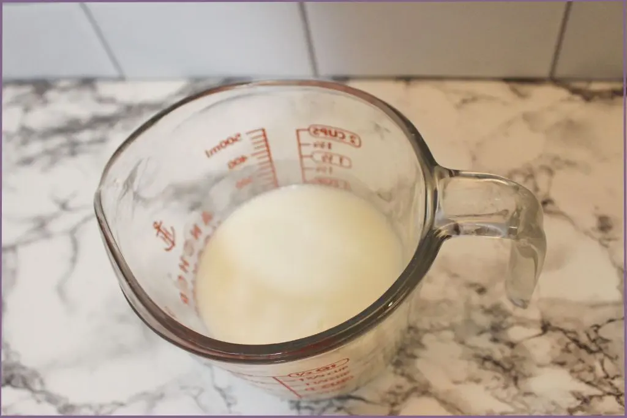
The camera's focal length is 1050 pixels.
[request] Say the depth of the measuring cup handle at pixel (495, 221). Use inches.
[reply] 14 inches
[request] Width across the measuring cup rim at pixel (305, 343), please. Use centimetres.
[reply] 11 centimetres
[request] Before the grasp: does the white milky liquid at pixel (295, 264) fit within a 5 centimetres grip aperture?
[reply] nope
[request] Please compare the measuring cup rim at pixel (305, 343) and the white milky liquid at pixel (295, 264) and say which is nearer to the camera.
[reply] the measuring cup rim
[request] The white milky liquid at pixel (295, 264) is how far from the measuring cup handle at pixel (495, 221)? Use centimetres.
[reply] 10 centimetres
